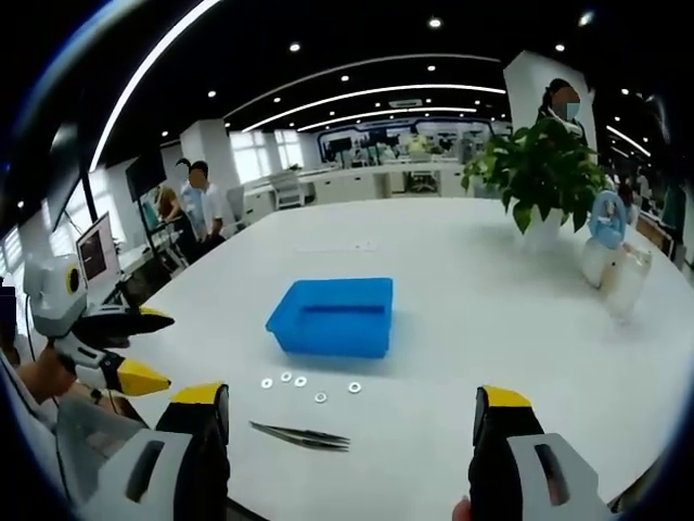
| camera-to-point (x=312, y=383) distance | 269 mm |
| true distance point (x=312, y=383) to point (x=169, y=354) | 321 mm |
| closer to camera (point (x=169, y=354) vs point (x=238, y=210)) | point (x=169, y=354) |
| range point (x=411, y=407) to point (x=422, y=179) | 4585 mm |
